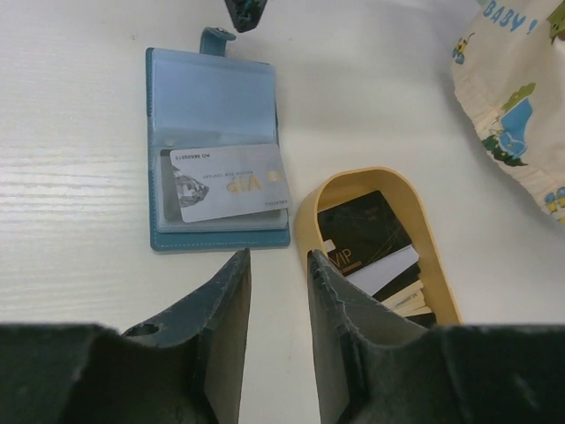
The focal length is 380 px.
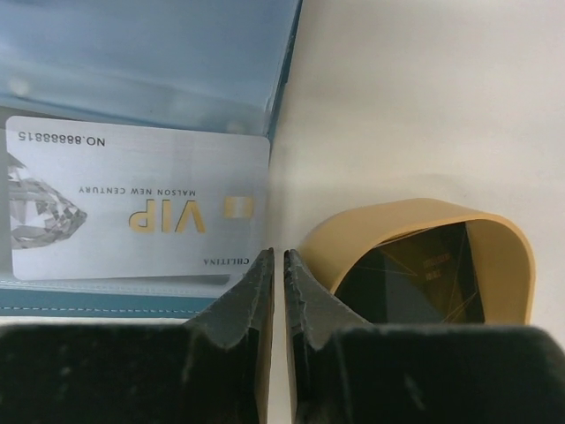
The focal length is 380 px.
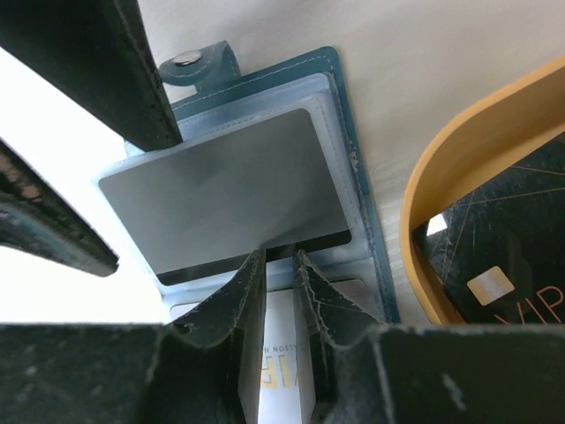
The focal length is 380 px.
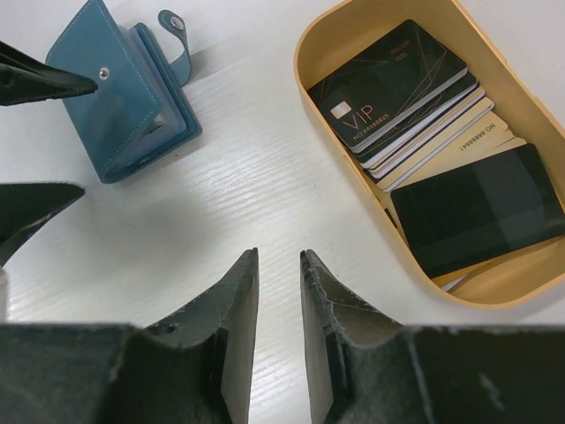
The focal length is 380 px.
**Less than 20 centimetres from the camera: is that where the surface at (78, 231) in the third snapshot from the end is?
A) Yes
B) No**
A

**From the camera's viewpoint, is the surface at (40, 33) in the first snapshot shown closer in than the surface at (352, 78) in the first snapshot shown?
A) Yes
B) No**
A

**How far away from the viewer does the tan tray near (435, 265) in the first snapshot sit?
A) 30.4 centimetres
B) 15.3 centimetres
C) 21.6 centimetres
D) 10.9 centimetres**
A

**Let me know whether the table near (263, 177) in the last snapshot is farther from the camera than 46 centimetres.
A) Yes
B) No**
B

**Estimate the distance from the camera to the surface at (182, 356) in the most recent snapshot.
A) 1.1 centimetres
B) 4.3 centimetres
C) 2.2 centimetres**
B

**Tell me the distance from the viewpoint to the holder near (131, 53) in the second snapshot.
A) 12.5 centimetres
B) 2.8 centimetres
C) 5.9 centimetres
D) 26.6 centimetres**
A

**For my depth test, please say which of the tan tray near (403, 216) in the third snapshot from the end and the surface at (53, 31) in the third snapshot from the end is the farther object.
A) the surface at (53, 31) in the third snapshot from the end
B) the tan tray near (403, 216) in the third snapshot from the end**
B

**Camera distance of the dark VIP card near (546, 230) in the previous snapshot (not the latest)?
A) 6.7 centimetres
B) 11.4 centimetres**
B

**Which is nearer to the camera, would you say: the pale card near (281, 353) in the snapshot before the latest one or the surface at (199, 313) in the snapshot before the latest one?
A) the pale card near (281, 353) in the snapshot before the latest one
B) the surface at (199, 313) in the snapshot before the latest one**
B

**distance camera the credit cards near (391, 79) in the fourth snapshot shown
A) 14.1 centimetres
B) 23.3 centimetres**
B

